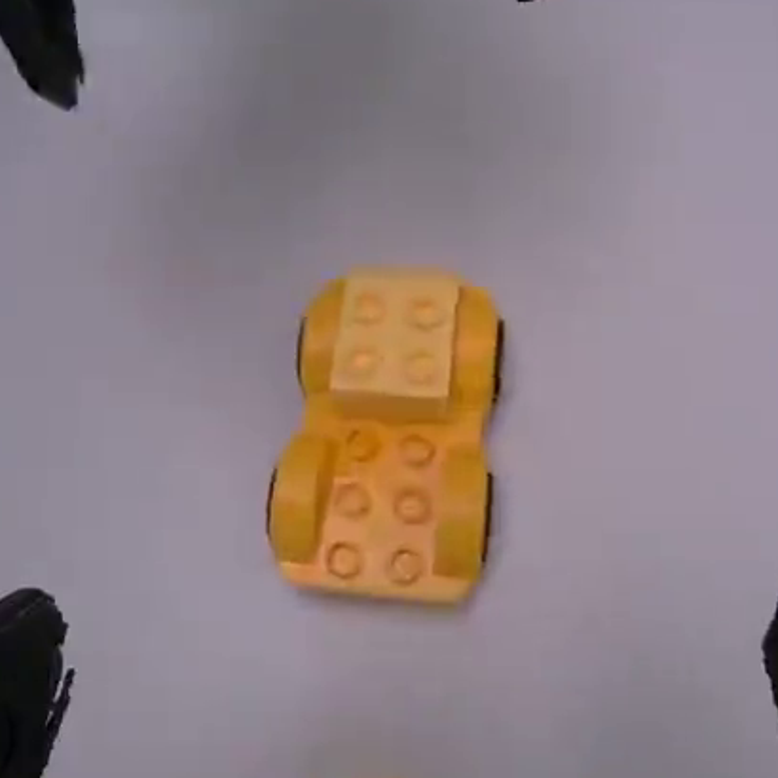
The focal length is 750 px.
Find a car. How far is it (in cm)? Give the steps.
Pixel: (384, 482)
Endpoints: (371, 596), (403, 268)
Apparent size = sqrt((403 - 371)^2 + (596 - 268)^2) = 330 px
Actual size ≈ 9.0 cm
Depth = focal length * actual size / apparent size = 750 * 9.0 / 330 = 20.5 cm
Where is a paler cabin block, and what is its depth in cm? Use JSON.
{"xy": [395, 338], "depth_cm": 20.2}
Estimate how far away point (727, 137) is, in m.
0.282
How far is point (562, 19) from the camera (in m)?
0.310
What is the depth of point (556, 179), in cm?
27.5
